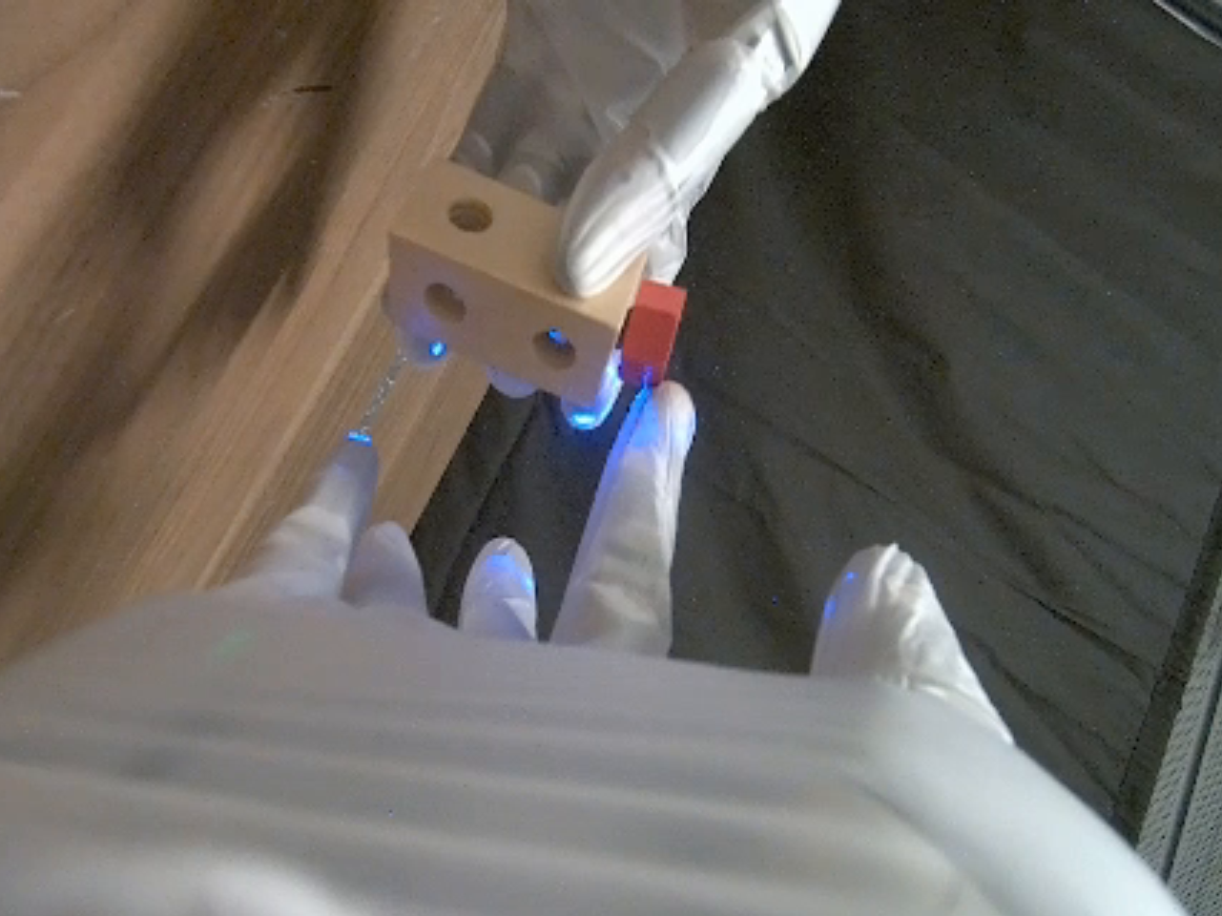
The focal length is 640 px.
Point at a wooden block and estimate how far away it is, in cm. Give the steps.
Pixel: (479, 299)
Edges: (394, 232), (618, 327)
Size in the image = √((618 − 394)² + (327 − 232)²) = 243 px
True size ≈ 6.0 cm
Depth = focal length × true size ÷ size in the image = 640 × 6.0 ÷ 243 = 15.8 cm
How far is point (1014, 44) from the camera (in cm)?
77.1
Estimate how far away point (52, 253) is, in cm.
16.5
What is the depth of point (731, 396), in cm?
70.4
